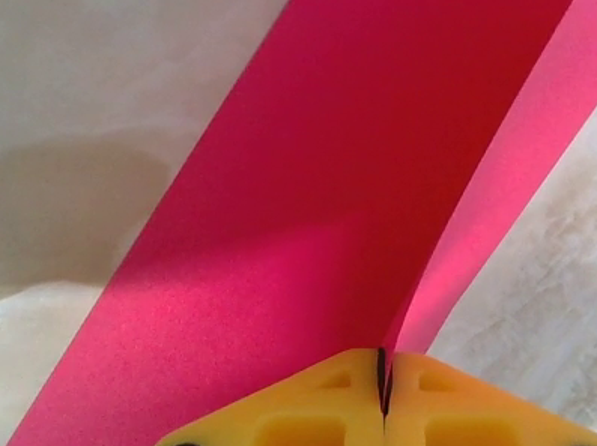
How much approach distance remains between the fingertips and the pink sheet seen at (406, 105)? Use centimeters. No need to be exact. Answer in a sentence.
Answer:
The gripper's remaining advance to be level with the pink sheet seen at (406, 105) is 4 cm.
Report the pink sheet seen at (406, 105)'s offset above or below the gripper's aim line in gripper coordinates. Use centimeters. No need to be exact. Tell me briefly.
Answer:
Shift 3 cm up.
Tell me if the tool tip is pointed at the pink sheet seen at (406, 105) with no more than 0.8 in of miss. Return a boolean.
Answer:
false
